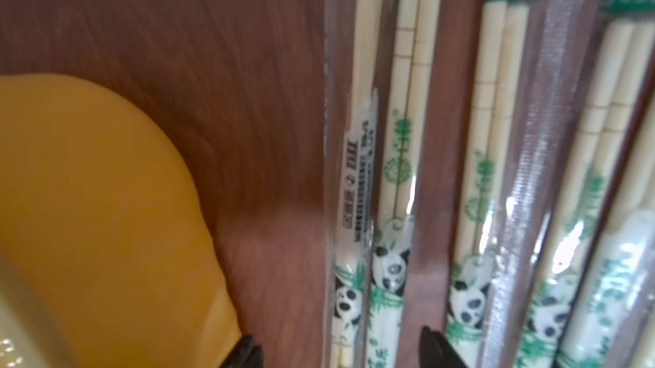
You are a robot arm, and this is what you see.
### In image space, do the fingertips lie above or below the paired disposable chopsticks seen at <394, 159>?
Below

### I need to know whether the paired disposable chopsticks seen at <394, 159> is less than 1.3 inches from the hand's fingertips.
No

